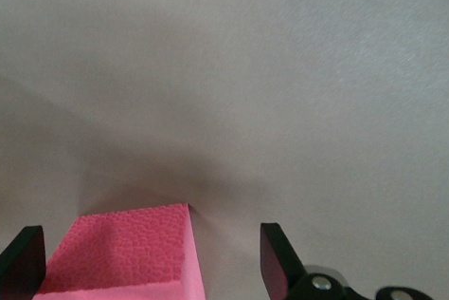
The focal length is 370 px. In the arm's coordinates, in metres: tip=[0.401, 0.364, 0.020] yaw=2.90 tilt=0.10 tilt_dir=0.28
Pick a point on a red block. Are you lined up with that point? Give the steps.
Red block: at (123, 277)
Spot straight below the gripper: (152, 231)
Gap right in the picture: about -0.006 m
Gap up in the picture: about -0.001 m
Picture right, in the arm's axes = (cos(yaw), sin(yaw)) = (cos(2.90), sin(2.90)) = (-0.971, 0.239)
Picture up, in the arm's axes = (-sin(yaw), cos(yaw)) = (-0.239, -0.971)
Move = gap right * picture right + gap up * picture up = -0.006 * (-0.971, 0.239) + (-0.001) * (-0.239, -0.971) = (0.006, 0.000) m
New position = tip + move = (0.401, 0.364) + (0.006, 0.000) = (0.407, 0.364) m
Distance to move = sqrt(0.006^2 + 0.000^2) = 0.006 m
Lined up (within 0.02 m)? 0.006 < 0.02, so yes
